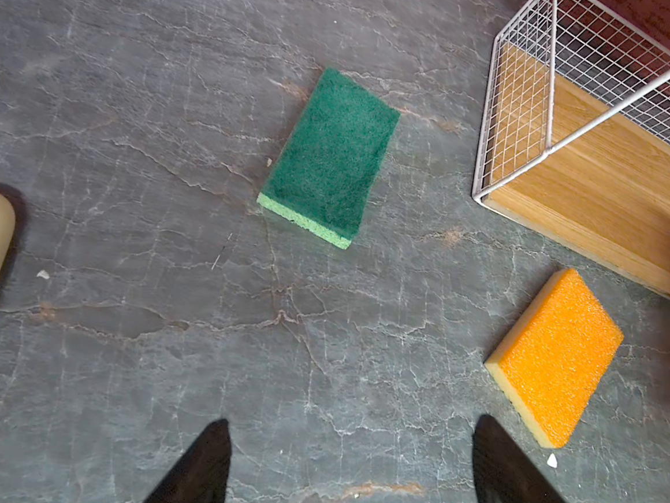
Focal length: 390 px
Operator: Which edge of the image, right or left, should be trimmed inward to remove the orange sponge seen at (546, 365) while keeping the dark green sponge seen at (327, 167)?
Robot: right
Operator: When adding a border on one side to centre the orange sponge seen at (546, 365), which side is left without a border, left or right?
Robot: left
Operator: If the screen darkens row by row starting at the top, which of the orange sponge seen at (546, 365) or the dark green sponge seen at (327, 167) goes dark first?
Robot: the dark green sponge
